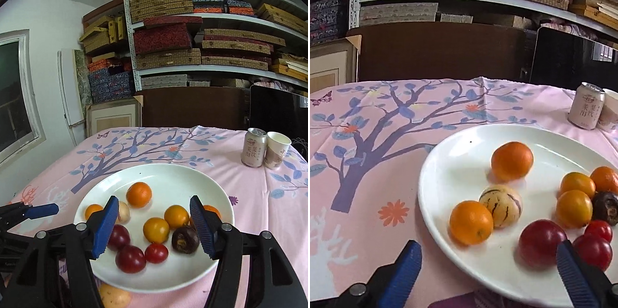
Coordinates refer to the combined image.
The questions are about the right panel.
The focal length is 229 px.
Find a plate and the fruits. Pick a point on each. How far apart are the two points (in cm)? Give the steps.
Plate: at (455, 150), depth: about 26.5 cm
Fruits: at (511, 161), depth: about 24.2 cm
Difference in the image plane: about 6.6 cm
Depth difference = 26.5 - 24.2 = 2.3 cm
Total distance = sqrt(difference in the image plane^2 + depth difference^2) = sqrt(6.6^2 + 2.3^2) = 7.0 cm
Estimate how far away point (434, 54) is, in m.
0.949
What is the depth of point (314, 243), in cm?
16.5
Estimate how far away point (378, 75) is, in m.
0.930
